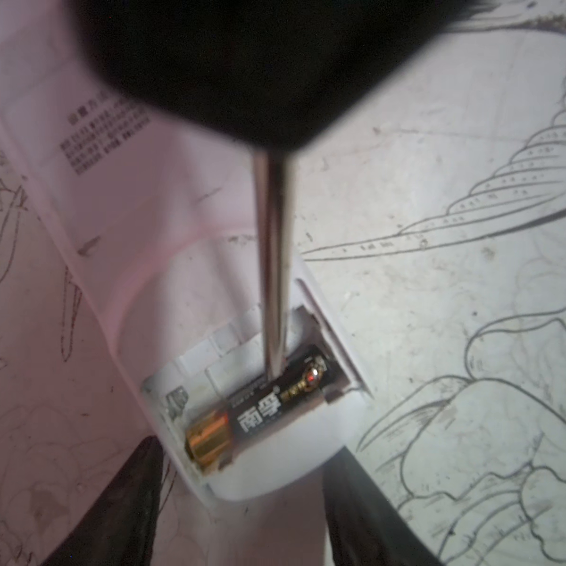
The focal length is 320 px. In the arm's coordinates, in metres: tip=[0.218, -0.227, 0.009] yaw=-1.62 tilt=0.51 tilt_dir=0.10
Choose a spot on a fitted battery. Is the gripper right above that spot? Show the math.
Fitted battery: pixel (261, 407)
Where the gripper would land: (236, 460)
Offset right in the image ≈ 0.007 m
Offset up in the image ≈ 0.018 m
Image right, in the arm's axes = (cos(yaw), sin(yaw)) = (cos(-1.62), sin(-1.62)) = (-0.049, -0.999)
Image up, in the arm's axes = (-sin(yaw), cos(yaw)) = (0.999, -0.049)
Move = offset right * image right + offset up * image up = 0.007 * (-0.049, -0.999) + 0.018 * (0.999, -0.049) = (0.018, -0.008) m
Target = tip + move = (0.218, -0.227) + (0.018, -0.008) = (0.236, -0.235) m
Distance to move = sqrt(0.018^2 + (-0.008)^2) = 0.01970 m
Lined up (within 0.02 m)? 0.01970 < 0.02, so yes
